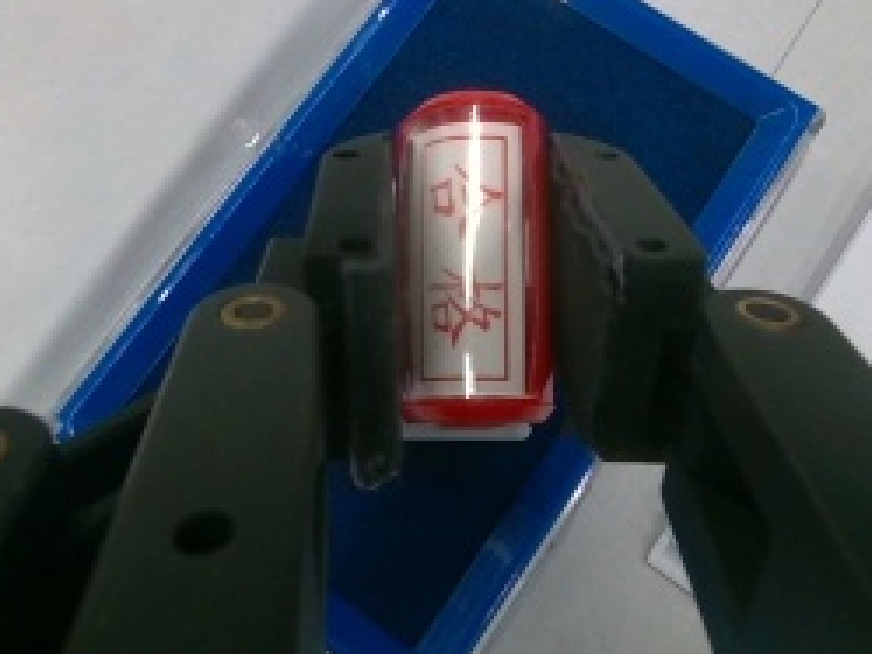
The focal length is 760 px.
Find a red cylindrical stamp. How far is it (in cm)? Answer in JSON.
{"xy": [471, 141], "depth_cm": 10.4}
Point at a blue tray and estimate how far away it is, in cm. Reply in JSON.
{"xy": [495, 19], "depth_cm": 15.2}
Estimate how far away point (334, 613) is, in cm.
12.9
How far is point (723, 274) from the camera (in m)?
0.152
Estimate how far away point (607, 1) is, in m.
0.151
